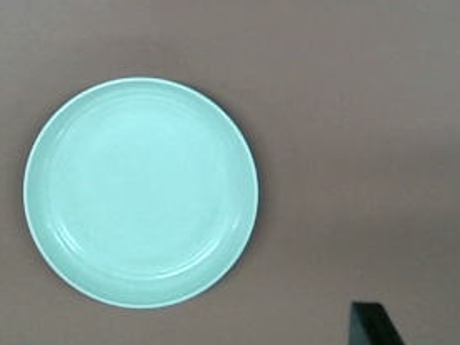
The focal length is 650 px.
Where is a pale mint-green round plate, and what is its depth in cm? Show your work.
Position in the image: (142, 182)
Opposite edges: (24, 193), (257, 193)
Size in the image = 257 - 24 = 233 px
True size ≈ 19.8 cm
Depth = focal length · true size / size in the image = 650 · 19.8 / 233 = 55.2 cm
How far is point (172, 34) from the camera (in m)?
0.563
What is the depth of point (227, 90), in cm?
56.6
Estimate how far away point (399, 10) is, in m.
0.563
